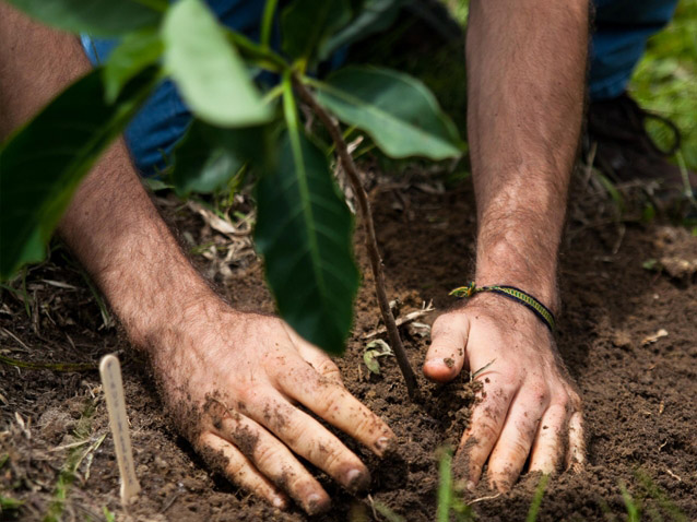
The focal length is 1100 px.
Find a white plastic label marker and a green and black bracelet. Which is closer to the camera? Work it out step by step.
White plastic label marker: pixel (119, 424), depth ≈ 72.3 cm
Green and black bracelet: pixel (512, 296), depth ≈ 91.2 cm
Depths: 72.3 < 91.2
Closer: white plastic label marker
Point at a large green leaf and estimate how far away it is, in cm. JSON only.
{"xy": [307, 242], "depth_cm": 63.1}
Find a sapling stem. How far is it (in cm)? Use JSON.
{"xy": [369, 235], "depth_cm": 71.6}
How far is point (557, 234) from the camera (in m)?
0.996
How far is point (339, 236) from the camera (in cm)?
62.8
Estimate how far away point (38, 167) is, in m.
0.586
